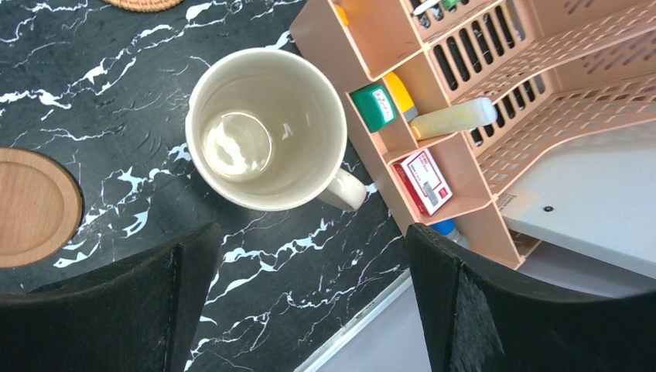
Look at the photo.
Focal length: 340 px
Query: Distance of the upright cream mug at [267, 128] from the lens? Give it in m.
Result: Around 0.314 m.
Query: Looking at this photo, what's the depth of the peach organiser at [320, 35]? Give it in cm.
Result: About 28.9 cm from the camera.
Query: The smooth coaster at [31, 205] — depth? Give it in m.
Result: Close to 0.254 m.
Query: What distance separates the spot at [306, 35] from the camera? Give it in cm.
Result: About 30.8 cm.
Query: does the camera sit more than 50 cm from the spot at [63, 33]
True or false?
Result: False
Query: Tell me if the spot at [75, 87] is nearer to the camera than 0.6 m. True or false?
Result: True
